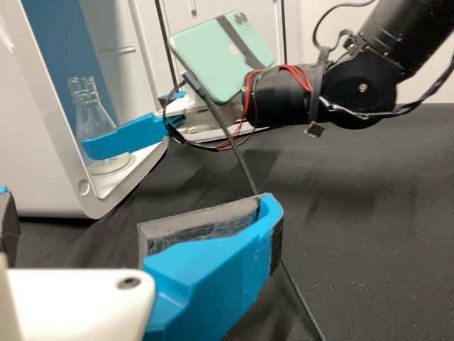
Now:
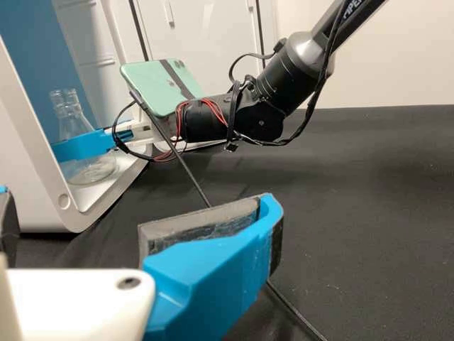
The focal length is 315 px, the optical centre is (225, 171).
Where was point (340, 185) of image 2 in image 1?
[362, 180]
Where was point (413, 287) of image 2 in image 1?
[442, 287]
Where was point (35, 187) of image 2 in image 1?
[56, 171]
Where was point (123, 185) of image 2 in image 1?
[140, 174]
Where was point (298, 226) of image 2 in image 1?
[319, 221]
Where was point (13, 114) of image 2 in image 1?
[37, 97]
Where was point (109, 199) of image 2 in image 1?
[127, 188]
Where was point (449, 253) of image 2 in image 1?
out of view
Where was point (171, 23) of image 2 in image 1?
[193, 11]
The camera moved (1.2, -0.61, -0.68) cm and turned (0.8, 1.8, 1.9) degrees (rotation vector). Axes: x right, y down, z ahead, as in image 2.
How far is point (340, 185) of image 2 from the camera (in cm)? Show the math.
Match in image 1: (362, 180)
Lens distortion: small
Corrected for the turn = (362, 180) rotated by (-0.8, -1.8, -1.9) degrees = (351, 180)
Disparity in x = 351 - 340 = 11 px
Pixels from centre = 351 - 225 = 126 px
Depth = (focal length · move right - pixels from centre · move ahead) / disparity = (315 · 1.2 - 126 · (-0.68)) / 11 = (378 - (-85.68)) / 11 = 463.68 / 11 = 42.2 cm
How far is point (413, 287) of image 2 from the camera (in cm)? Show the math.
Match in image 1: (442, 287)
Lens distortion: small
Corrected for the turn = (442, 287) rotated by (-0.8, -1.8, -1.9) degrees = (432, 283)
Disparity in x = 432 - 413 = 19 px
Pixels from centre = 432 - 225 = 207 px
Depth = (focal length · move right - pixels from centre · move ahead) / disparity = (315 · 1.2 - 207 · (-0.68)) / 19 = (378 - (-140.76)) / 19 = 518.76 / 19 = 27.3 cm
